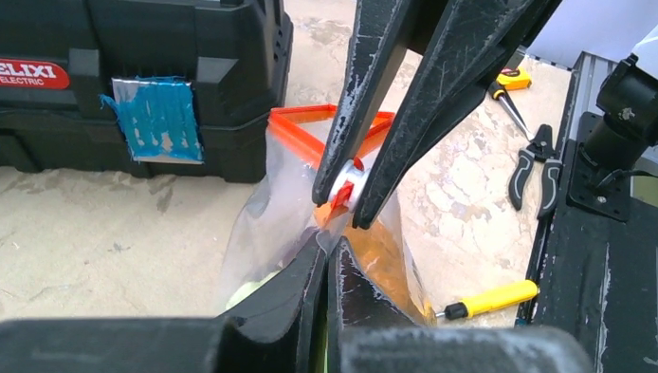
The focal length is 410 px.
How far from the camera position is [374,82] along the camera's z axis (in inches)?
4.58

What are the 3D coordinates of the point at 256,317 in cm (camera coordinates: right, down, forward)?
(-1.3, 2.4, 7.7)

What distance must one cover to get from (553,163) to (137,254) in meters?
0.497

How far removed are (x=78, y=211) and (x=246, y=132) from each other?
20.4 cm

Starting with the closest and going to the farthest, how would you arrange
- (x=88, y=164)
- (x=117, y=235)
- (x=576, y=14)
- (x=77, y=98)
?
(x=77, y=98), (x=117, y=235), (x=88, y=164), (x=576, y=14)

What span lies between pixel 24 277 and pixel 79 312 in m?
0.069

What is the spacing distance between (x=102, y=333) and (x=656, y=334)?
488 mm

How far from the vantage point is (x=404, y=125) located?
11.5cm

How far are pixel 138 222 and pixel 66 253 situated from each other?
67 mm

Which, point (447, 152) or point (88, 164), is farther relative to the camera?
point (447, 152)

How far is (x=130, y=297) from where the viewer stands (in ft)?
1.241

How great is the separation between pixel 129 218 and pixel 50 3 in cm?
20.8

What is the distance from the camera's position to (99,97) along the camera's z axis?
0.347 metres

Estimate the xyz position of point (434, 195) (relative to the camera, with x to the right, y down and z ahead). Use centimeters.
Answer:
(12.5, 1.1, 47.8)

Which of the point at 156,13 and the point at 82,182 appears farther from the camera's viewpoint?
the point at 82,182

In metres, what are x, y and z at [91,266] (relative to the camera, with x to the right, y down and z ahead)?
(-0.222, 0.074, 0.396)

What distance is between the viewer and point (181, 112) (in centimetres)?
35.9

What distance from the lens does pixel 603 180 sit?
473 mm

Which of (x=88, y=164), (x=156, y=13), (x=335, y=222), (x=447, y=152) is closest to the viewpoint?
(x=335, y=222)

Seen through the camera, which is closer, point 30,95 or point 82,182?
point 30,95

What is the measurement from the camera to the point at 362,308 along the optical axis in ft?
0.267

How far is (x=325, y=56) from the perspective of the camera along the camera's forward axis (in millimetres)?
653

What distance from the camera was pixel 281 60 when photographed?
424 millimetres
